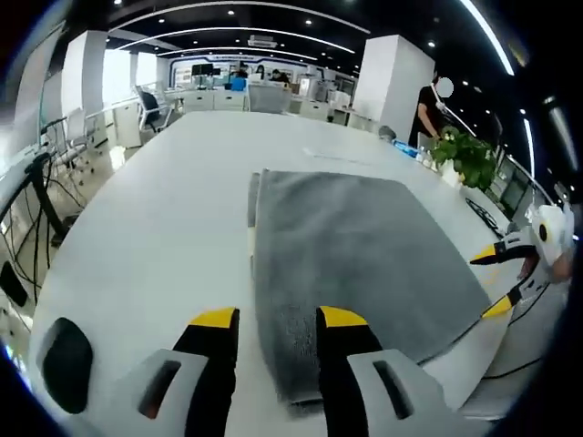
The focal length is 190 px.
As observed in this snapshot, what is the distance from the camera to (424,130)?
3.969 ft

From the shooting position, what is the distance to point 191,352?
60 millimetres

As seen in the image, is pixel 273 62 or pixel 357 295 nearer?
pixel 357 295

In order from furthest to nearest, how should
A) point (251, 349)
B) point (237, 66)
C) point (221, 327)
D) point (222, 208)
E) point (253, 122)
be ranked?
point (237, 66) → point (253, 122) → point (222, 208) → point (251, 349) → point (221, 327)

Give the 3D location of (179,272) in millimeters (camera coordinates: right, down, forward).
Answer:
(-102, 51, 164)

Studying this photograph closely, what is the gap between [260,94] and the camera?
203.9 centimetres

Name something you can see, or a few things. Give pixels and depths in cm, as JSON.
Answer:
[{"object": "grey towel", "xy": [355, 254], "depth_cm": 21.9}, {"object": "white table", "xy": [154, 228], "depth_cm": 19.9}]

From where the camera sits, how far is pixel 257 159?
392mm

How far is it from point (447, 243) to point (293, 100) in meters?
2.897

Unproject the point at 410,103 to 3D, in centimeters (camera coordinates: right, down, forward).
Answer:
(232.8, -216.9, 249.4)

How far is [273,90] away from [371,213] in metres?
2.498

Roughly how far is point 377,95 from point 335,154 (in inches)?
132.61

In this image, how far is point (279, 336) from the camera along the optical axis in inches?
5.24

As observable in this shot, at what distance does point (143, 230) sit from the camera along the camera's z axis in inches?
7.57

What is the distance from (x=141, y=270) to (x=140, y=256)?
20mm

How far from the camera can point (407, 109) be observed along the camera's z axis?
8.436 feet

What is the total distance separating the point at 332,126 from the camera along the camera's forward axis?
0.903m

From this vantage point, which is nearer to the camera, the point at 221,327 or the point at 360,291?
the point at 221,327
